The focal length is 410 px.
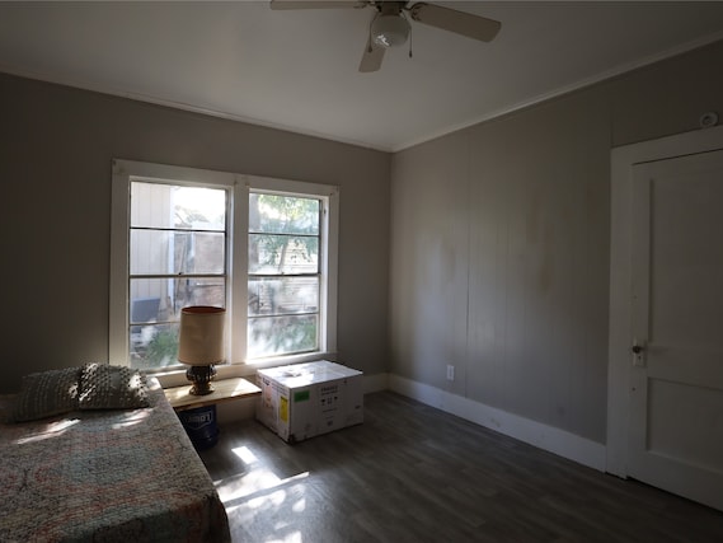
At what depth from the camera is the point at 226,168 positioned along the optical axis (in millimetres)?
3459

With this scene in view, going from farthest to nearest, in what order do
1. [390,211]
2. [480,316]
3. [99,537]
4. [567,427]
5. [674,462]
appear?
[390,211] > [480,316] > [567,427] > [674,462] > [99,537]

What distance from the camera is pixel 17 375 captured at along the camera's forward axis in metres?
2.69

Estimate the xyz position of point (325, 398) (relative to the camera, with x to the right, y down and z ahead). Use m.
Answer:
(-0.29, 1.03, 3.30)

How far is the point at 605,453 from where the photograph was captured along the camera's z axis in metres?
2.75

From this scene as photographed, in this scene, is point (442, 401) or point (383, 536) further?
point (442, 401)

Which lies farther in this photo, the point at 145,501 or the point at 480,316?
the point at 480,316

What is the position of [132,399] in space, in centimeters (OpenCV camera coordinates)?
(-139, 78, 244)

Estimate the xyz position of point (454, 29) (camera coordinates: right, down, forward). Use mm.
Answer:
(422, -1102, 1867)

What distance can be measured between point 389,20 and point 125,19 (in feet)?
4.69

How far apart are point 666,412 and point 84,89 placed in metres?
4.41

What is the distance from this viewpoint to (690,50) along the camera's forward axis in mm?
2394

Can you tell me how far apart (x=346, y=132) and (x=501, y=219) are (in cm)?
169

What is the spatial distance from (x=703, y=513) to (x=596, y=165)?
84.6 inches

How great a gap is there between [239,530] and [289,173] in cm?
284

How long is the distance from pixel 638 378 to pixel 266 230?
10.0 feet

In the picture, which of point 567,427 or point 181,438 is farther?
point 567,427

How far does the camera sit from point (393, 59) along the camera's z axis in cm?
253

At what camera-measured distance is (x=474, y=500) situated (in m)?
2.42

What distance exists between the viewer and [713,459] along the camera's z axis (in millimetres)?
2345

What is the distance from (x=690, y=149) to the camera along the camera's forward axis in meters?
2.42

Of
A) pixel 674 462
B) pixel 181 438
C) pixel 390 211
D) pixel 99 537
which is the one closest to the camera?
pixel 99 537

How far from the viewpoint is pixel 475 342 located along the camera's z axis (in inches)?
142
